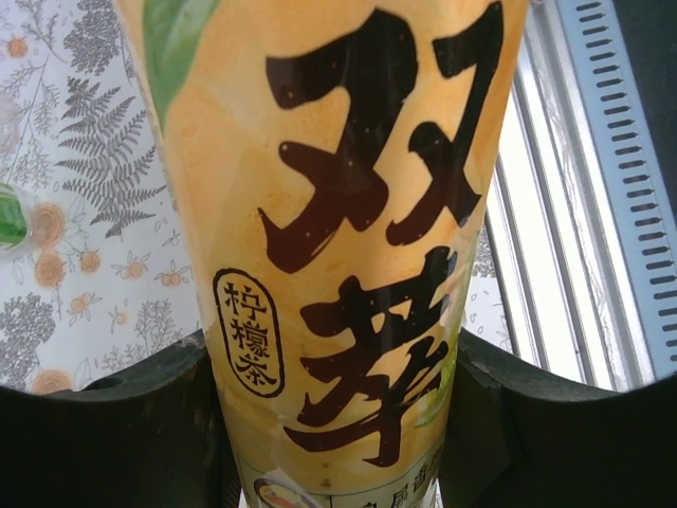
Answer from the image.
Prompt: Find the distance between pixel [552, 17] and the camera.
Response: 0.328 m.

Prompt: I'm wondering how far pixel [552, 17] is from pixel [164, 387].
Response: 0.391 m.

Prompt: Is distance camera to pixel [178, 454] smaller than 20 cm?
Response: Yes.

